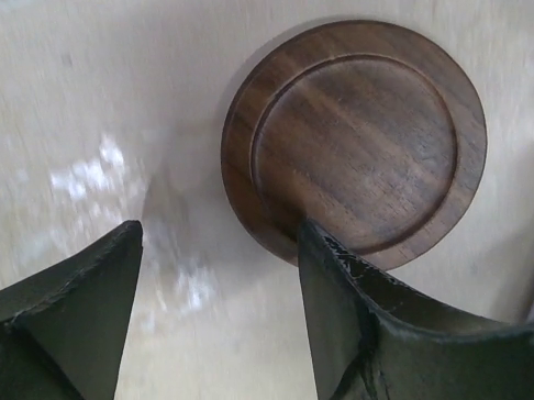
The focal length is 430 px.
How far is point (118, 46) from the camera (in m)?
0.142
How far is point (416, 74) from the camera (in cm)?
13.8
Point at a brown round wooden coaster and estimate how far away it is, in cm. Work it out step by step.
Location: (355, 129)
Endpoints: (223, 133), (485, 152)
Apparent span = √((485 − 223)² + (152 − 133)²) = 263 px
Physical span ≈ 9.0 cm
Distance from the camera = focal length × physical span ÷ apparent span = 430 × 9.0 ÷ 263 = 14.7 cm
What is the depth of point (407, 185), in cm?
14.7
